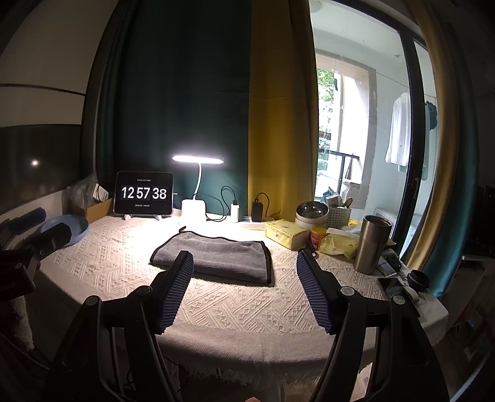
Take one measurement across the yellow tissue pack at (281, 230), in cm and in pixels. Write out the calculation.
Physical size ≈ 14.8 cm
Edge pixels: (266, 222), (305, 243)
Size in pixels = √((305 - 266)² + (243 - 222)²) = 44 px
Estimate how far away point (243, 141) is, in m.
0.68
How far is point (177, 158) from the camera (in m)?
0.53
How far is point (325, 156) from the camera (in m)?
2.37
